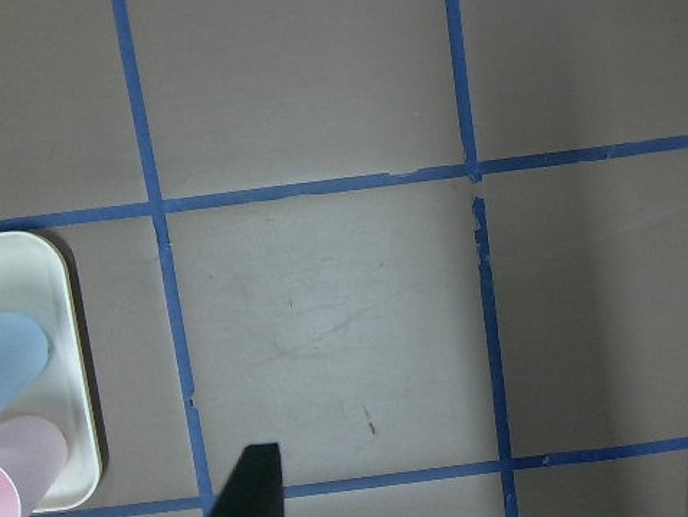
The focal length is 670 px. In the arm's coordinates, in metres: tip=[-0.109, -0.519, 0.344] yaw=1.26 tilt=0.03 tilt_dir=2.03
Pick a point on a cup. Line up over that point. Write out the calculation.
Cup: pixel (15, 460)
Going straight down, the gripper lands at: (438, 249)
Offset right in the image ≈ -0.302 m
Offset up in the image ≈ -0.134 m
Image right, in the arm's axes = (cos(yaw), sin(yaw)) = (cos(1.26), sin(1.26)) = (0.306, 0.952)
Image up, in the arm's axes = (-sin(yaw), cos(yaw)) = (-0.952, 0.306)
Move = offset right × image right + offset up × image up = -0.302 × (0.306, 0.952) + (-0.134) × (-0.952, 0.306) = (0.035, -0.329) m
Goal = tip + move = (-0.109, -0.519) + (0.035, -0.329) = (-0.074, -0.848) m
Distance to move = √(0.035² + (-0.329)²) = 0.331 m
Lined up to begin with (within 0.02 m)? 0.331 ≥ 0.02, so no
